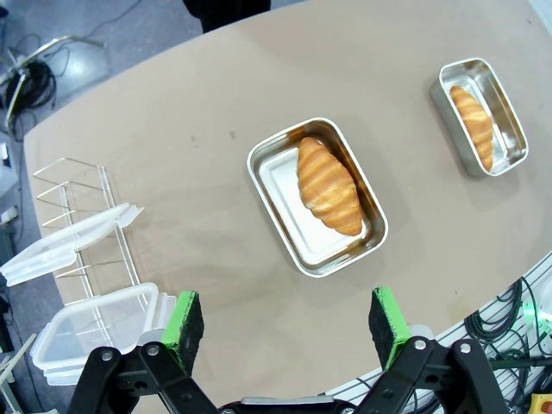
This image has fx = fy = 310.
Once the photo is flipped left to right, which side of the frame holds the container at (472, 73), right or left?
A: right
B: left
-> B
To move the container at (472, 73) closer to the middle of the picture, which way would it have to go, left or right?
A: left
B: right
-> A
